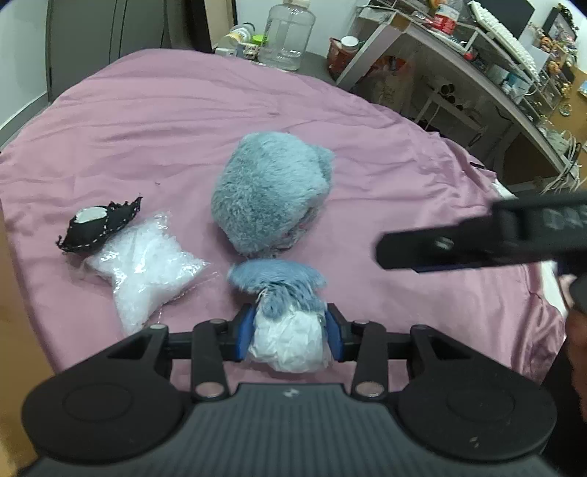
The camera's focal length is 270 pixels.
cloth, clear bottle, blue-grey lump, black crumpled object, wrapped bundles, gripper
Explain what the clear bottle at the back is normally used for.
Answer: It is normally used for holding liquids.
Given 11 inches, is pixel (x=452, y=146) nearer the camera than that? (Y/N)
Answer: N
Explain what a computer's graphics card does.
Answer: It processes and produces the images shown on the screen.
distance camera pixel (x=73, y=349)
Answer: approximately 4.7 inches
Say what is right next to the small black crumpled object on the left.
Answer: A white plastic-wrapped bundle
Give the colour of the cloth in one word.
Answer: Pink
